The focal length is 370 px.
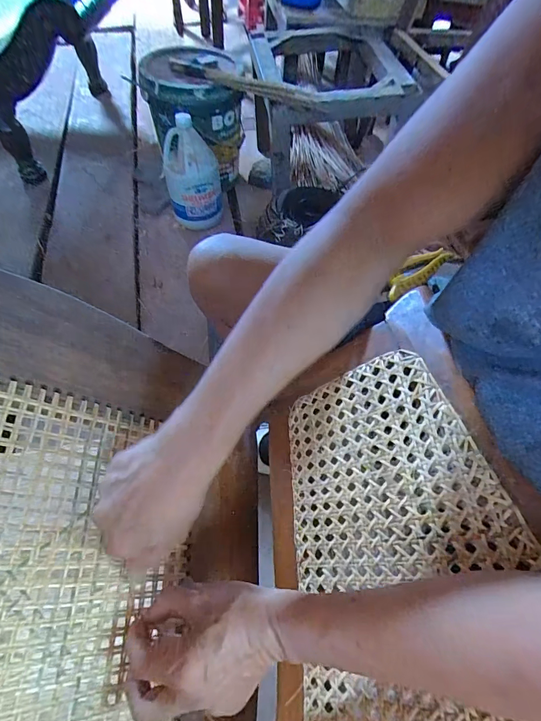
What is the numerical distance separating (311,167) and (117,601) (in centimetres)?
124.9

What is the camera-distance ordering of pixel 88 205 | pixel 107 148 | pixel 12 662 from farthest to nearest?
pixel 107 148 > pixel 88 205 > pixel 12 662

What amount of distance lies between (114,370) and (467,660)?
1.243 ft

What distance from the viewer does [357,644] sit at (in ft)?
0.859

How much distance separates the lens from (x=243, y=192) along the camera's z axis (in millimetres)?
1229

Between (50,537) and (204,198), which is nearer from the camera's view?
(50,537)

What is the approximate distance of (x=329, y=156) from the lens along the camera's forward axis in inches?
48.59

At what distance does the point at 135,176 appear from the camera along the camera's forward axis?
1.333m

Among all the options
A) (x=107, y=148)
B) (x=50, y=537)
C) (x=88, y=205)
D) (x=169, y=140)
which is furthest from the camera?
(x=107, y=148)

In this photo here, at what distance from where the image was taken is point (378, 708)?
0.297 m

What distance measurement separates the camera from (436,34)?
1256 millimetres

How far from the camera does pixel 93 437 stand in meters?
0.361

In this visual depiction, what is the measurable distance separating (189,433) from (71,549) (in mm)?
152

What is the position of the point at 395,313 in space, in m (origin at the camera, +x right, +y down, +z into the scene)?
(0.142, -0.054, 0.424)

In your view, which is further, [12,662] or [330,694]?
[330,694]

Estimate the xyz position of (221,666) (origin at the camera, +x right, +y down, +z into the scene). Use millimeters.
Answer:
(-37, 227, 278)

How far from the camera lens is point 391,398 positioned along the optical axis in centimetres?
38.3

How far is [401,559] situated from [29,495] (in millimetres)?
320

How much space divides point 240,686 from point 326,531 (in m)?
0.146

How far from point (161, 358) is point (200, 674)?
1.008 ft

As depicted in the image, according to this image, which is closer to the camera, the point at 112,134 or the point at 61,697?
the point at 61,697

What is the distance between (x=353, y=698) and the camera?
1.020 ft

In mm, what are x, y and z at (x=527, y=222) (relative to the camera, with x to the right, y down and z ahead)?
(151, -82, 220)
